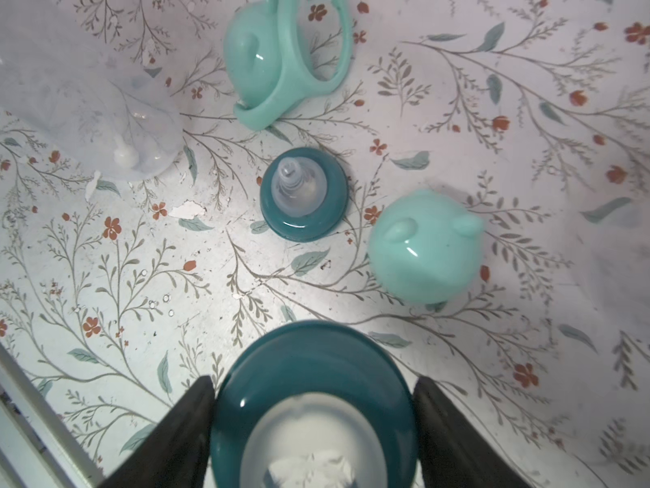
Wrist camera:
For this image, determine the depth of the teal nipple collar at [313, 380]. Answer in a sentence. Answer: The teal nipple collar at [313, 380] sits 76 millimetres from the camera.
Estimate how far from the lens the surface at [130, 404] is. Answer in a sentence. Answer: The camera sees the surface at [130, 404] at a depth of 208 millimetres.
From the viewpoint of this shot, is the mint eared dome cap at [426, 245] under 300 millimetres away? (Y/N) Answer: Y.
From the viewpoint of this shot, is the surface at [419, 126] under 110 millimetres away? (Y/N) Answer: N.
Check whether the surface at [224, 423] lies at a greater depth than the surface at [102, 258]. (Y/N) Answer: N.
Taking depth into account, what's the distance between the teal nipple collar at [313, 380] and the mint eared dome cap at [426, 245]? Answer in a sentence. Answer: Measured point to point, the teal nipple collar at [313, 380] and the mint eared dome cap at [426, 245] are 97 millimetres apart.
